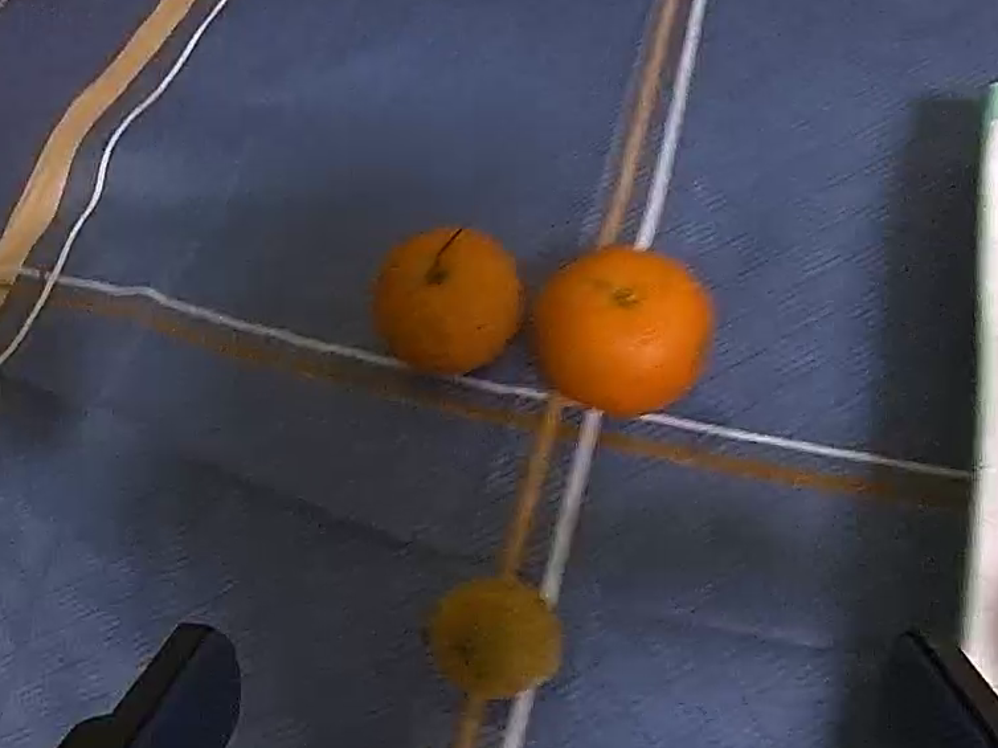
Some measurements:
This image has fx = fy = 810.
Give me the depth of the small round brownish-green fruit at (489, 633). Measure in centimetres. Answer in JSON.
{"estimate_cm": 15.1}
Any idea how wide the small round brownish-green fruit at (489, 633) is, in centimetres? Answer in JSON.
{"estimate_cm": 2.5}
